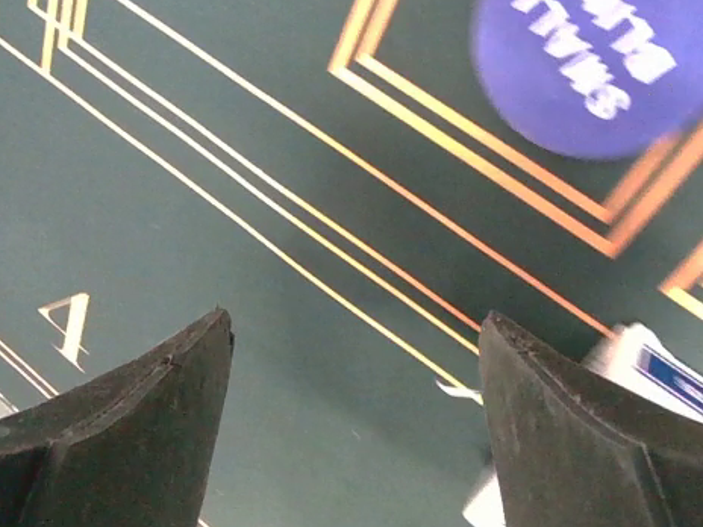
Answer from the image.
[request] Compute the lateral displacement of the purple disc seen at (611,20) from the center of the fingertips. Answer in inches. No need to be exact.
[reply] 2 inches to the right
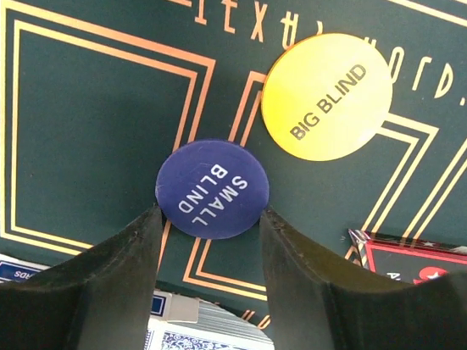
[request] Compute the lateral displacement of the card box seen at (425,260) from the center of the fingertips. Answer in inches. No need to be exact.
[reply] 4 inches to the right
